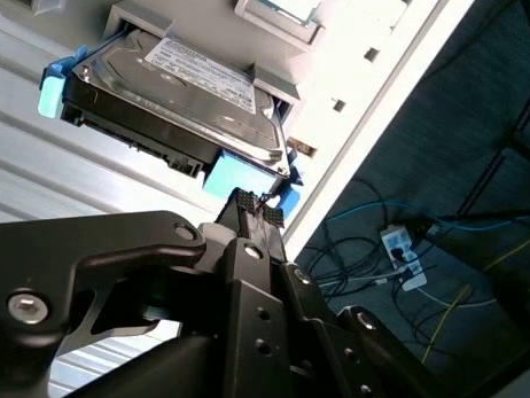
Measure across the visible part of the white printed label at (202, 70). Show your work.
Real size ≈ 6.0 cm
Edges: (155, 48), (254, 96)
Size in the image = √((254 − 155)² + (96 − 48)²) = 110 px
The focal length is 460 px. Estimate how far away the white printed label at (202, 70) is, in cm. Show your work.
Depth = focal length × real size ÷ size in the image = 460 × 6.0 ÷ 110 = 25.1 cm
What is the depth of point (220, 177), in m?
0.19
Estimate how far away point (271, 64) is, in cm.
31.0
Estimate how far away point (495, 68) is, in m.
1.05
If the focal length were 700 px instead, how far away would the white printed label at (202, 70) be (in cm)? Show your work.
Depth = focal length × real size ÷ size in the image = 700 × 6.0 ÷ 110 = 38.2 cm
